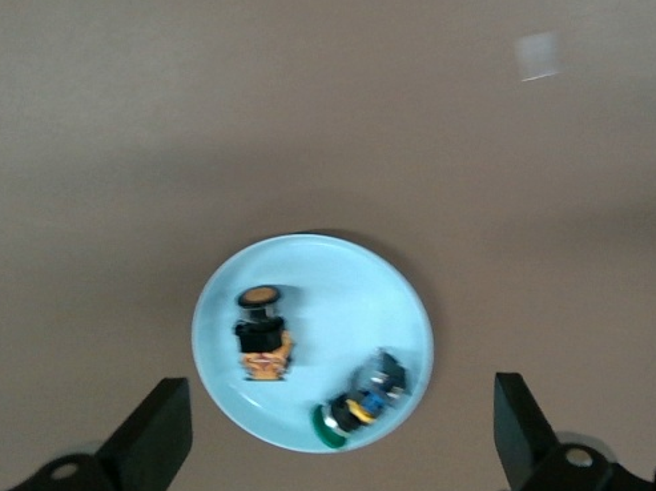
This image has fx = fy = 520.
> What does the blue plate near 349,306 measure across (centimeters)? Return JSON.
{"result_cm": 18.6}
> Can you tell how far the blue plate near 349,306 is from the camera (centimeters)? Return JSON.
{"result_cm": 40.5}
